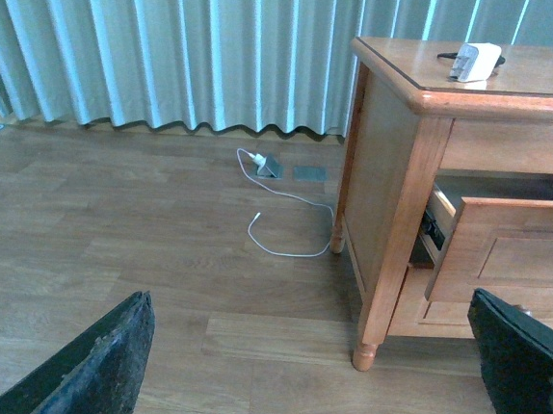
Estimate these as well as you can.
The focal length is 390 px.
What is the forward (approach-axis) distance from the jaw tips to the charger @ (475, 61)?
[A] 0.154 metres
[B] 0.099 metres
[C] 0.370 metres
[D] 0.239 metres
[C] 0.370 metres

How far away from the fingertips is the drawer @ (509, 248)?
[A] 0.427 metres
[B] 0.683 metres
[A] 0.427 metres

Tell me whether the charger @ (475, 61) is left or right of the end effector.
[A] right
[B] left
[A] right

